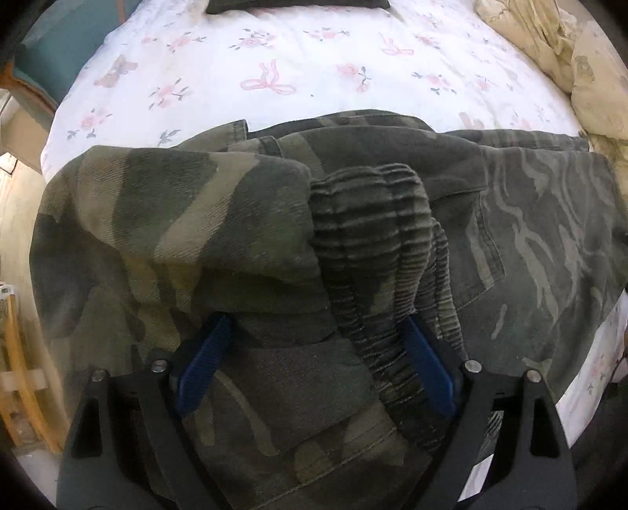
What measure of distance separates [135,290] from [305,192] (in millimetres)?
92

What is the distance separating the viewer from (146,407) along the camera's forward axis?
0.047 m

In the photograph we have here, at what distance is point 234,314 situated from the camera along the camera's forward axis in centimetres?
10.5

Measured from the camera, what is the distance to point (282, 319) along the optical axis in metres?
0.103

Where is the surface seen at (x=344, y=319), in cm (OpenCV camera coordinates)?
(1.3, 2.9, 10.4)

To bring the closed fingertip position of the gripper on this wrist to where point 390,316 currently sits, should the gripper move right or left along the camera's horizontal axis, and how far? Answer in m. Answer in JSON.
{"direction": "right", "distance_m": 0.034}

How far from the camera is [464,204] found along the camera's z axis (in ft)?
0.434

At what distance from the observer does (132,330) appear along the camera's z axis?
0.094 m

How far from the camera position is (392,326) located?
0.344 ft

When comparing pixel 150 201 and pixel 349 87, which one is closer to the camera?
pixel 150 201

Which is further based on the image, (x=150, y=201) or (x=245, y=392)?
(x=245, y=392)

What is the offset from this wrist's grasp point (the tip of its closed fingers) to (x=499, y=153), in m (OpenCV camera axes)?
(0.148, -0.115, 0.008)

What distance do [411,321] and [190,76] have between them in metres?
0.269

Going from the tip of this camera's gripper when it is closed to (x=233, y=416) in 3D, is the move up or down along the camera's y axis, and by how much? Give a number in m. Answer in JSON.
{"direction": "down", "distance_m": 0.049}

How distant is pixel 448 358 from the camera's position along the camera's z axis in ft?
0.239

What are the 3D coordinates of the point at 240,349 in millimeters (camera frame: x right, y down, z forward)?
(-35, 46, 106)

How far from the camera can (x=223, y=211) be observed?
78 millimetres

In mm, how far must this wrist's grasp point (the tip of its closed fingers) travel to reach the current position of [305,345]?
26

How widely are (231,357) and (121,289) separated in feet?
0.218

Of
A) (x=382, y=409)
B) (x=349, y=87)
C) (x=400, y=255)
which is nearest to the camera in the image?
(x=400, y=255)

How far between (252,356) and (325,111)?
17.3 cm

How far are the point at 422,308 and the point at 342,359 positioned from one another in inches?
1.83

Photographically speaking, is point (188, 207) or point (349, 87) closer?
point (188, 207)

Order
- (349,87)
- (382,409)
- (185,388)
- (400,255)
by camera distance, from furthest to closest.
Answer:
(349,87), (382,409), (400,255), (185,388)

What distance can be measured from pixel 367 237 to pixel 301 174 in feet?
0.107

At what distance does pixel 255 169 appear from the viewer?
8.2 cm

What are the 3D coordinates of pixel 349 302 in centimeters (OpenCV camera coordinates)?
(1.4, 2.1, 9.9)
